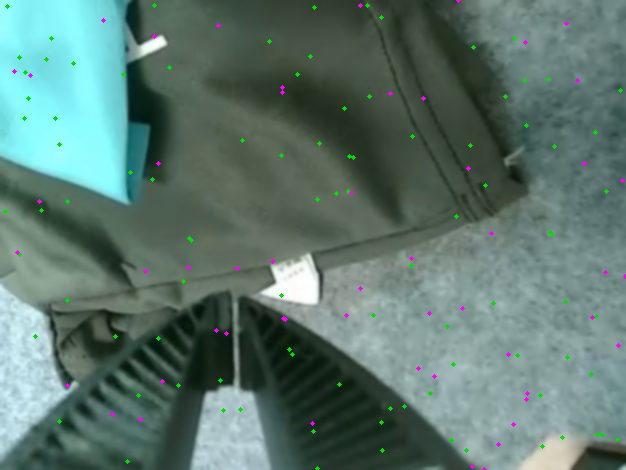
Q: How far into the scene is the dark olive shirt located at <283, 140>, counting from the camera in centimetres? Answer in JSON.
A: {"value_cm": 17.9}
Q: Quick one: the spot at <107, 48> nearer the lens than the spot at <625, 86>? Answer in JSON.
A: {"value": true}
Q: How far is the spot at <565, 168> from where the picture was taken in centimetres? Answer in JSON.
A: {"value_cm": 20.1}
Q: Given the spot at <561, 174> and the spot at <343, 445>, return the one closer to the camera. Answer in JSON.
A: {"value": "spot at <343, 445>"}
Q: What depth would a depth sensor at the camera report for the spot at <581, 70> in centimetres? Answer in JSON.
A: {"value_cm": 19.7}
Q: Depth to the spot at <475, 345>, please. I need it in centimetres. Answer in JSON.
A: {"value_cm": 21.4}
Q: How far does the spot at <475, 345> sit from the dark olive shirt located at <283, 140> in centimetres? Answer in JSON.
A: {"value_cm": 9.9}
